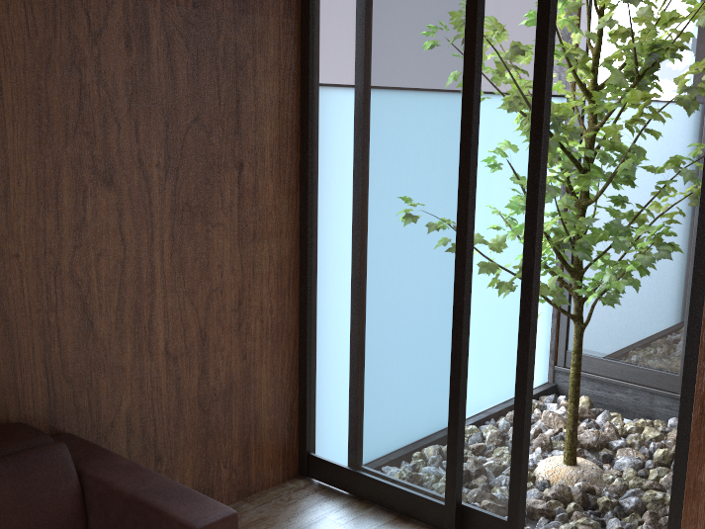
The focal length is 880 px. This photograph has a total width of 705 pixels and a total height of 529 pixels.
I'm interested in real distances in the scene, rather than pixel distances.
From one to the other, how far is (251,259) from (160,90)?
0.69 metres

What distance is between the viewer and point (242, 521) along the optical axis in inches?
123

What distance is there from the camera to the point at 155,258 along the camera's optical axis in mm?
2869

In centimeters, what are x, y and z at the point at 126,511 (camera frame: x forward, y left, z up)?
(227, 58, -63)

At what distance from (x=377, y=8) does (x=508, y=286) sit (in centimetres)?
104

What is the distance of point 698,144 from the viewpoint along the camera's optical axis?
323cm

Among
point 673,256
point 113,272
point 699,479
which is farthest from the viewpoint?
point 673,256

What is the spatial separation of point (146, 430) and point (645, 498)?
6.77 feet

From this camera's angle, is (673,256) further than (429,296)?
Yes

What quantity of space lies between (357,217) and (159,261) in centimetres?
71

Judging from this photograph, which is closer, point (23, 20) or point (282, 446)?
point (23, 20)

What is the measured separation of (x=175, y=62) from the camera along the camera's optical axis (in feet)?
9.27

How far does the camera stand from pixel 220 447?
125 inches

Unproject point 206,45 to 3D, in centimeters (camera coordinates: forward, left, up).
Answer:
(290, 47, 71)

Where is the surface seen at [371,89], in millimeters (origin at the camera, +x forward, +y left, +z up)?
(3034, -66, 602)

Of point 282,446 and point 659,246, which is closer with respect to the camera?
point 659,246

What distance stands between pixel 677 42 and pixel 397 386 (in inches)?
75.5

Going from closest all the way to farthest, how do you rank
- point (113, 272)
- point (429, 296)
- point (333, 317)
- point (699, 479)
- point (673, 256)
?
point (699, 479), point (113, 272), point (429, 296), point (333, 317), point (673, 256)

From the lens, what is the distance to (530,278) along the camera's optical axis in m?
2.73

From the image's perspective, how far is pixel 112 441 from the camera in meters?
2.84

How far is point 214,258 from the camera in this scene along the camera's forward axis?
305cm

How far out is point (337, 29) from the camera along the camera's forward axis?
3.10 m

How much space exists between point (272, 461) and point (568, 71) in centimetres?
194
